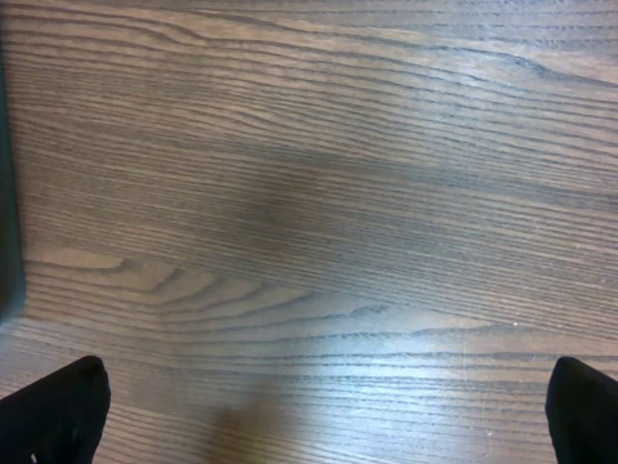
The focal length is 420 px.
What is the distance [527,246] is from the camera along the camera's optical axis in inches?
9.86

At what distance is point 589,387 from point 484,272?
0.192 meters

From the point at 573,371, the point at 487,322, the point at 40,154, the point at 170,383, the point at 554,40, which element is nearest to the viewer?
the point at 573,371

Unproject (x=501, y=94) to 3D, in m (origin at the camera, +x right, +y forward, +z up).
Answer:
(0.109, 0.233, 0.078)

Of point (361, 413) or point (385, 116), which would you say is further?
point (361, 413)

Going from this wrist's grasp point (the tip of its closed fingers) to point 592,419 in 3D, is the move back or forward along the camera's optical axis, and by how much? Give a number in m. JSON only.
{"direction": "back", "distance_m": 0.022}

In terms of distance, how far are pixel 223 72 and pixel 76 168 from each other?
0.124 m

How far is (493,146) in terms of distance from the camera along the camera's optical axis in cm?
24.1

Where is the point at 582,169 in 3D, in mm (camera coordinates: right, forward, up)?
(158, 235, 36)

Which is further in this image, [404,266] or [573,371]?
[404,266]

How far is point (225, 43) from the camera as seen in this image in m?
0.253

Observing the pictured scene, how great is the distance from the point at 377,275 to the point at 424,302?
0.035 m

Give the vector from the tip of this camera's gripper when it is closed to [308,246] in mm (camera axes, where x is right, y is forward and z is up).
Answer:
(-2, 180, 24)

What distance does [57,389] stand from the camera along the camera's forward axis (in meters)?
0.081

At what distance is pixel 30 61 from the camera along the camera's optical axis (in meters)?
0.278

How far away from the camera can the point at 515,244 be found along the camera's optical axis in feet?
0.825

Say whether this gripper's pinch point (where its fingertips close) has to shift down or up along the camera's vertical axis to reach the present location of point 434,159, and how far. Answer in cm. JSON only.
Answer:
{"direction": "up", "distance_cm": 7.8}

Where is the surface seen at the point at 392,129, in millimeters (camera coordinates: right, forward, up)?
(50, 248, 61)

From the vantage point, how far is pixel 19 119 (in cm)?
29.0

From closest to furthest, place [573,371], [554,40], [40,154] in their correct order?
[573,371]
[554,40]
[40,154]

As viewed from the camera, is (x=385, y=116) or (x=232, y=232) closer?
(x=385, y=116)

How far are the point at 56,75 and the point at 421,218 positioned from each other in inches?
10.03

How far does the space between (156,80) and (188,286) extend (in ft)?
0.453

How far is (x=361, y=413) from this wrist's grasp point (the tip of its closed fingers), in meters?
0.227

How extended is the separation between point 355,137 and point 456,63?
0.228 feet

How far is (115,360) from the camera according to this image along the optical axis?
1.063 feet

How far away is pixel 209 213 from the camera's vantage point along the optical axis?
28.2 cm
